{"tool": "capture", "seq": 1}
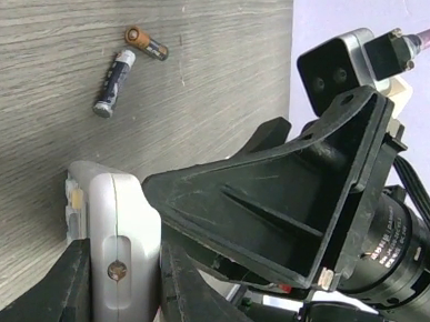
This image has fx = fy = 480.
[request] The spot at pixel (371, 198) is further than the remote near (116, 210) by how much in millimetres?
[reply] 111
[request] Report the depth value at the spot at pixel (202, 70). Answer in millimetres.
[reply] 402
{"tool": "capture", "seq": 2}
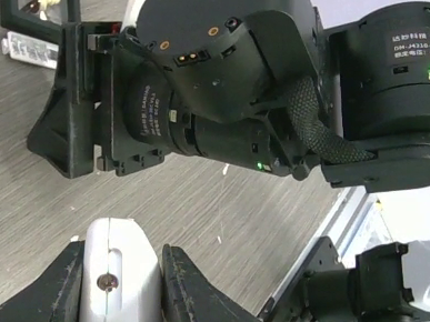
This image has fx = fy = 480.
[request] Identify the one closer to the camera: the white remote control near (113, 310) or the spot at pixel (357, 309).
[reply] white remote control near (113, 310)
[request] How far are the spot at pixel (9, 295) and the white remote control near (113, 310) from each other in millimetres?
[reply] 260
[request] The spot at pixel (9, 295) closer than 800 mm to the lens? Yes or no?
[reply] Yes.
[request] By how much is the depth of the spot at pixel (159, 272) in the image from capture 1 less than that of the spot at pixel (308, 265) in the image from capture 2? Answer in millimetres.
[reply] 494
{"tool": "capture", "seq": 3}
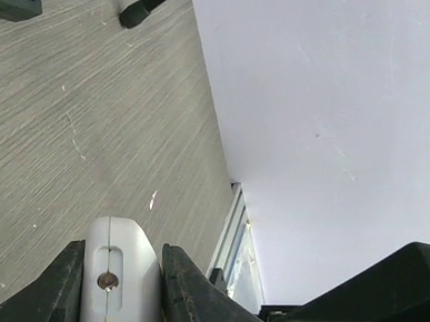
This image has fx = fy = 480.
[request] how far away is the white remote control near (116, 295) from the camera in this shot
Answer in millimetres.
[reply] 107
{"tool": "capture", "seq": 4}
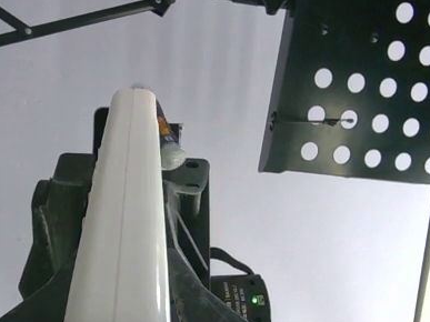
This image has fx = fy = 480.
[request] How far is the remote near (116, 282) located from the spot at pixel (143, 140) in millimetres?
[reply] 55
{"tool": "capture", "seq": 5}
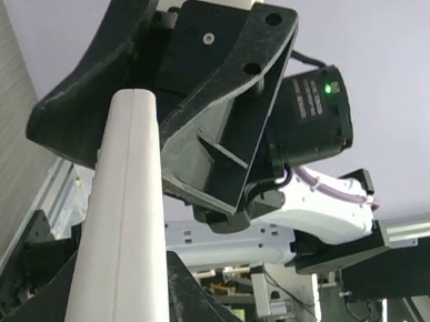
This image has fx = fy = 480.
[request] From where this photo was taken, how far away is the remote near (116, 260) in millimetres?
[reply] 79
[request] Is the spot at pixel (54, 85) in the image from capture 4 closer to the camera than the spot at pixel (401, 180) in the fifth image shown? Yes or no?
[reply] Yes.
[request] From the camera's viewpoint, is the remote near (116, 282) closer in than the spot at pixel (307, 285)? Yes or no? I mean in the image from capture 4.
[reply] Yes.
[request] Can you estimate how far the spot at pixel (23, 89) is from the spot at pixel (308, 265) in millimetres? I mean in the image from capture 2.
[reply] 409
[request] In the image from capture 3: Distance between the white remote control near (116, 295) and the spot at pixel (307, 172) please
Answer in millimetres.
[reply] 679
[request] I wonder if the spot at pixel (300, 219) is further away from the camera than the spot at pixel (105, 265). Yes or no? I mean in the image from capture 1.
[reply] Yes.
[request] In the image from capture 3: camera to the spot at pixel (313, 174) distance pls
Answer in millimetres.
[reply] 767
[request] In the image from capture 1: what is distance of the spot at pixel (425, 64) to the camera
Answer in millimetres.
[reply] 688
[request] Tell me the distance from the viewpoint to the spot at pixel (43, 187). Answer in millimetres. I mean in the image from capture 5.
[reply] 705
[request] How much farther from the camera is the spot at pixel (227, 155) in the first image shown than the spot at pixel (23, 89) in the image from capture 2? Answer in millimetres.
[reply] 100
